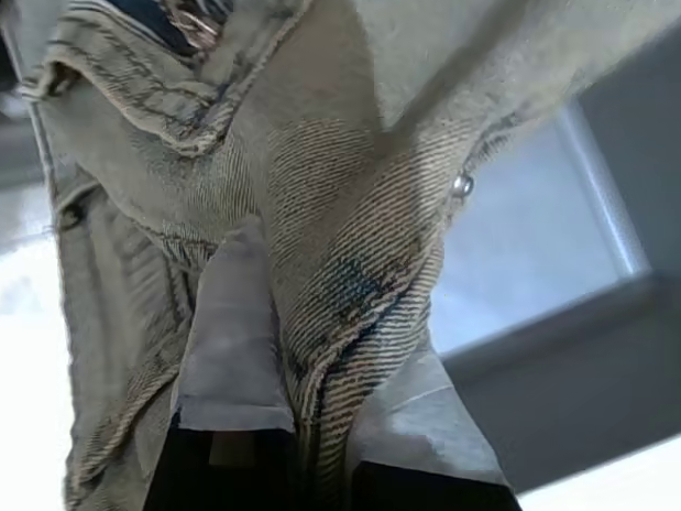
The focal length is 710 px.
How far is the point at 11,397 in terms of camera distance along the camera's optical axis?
2.301 feet

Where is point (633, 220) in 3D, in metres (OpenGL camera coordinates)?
(0.278, 0.033, -0.733)

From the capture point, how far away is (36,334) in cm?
70.5

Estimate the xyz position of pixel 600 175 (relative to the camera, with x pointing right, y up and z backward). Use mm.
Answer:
(250, 78, -742)

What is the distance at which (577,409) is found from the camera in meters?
0.54

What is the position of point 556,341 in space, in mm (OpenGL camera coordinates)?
(203, -84, -719)

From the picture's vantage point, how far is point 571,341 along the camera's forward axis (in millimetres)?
702

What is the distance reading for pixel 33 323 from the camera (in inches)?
27.77

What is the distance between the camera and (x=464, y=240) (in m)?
0.73

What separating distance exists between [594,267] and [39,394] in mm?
579

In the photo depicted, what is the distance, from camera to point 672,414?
18.49 inches

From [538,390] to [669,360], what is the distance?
0.325 ft

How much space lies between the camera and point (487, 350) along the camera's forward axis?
28.85 inches

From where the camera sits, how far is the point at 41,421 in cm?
70.3
